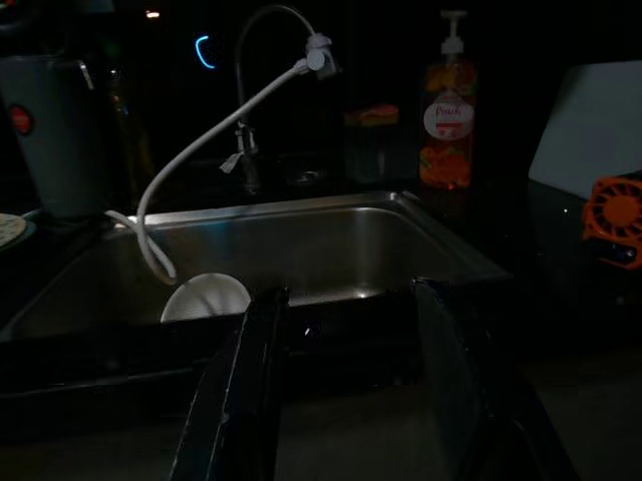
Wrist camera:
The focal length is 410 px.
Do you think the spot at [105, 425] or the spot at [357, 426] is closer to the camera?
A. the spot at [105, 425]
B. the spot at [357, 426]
A
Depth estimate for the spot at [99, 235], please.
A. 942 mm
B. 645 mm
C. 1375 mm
B
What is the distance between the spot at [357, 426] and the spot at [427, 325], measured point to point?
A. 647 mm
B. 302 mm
B
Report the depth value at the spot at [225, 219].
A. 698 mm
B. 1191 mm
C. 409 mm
A
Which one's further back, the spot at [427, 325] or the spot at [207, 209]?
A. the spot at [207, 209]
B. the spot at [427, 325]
A
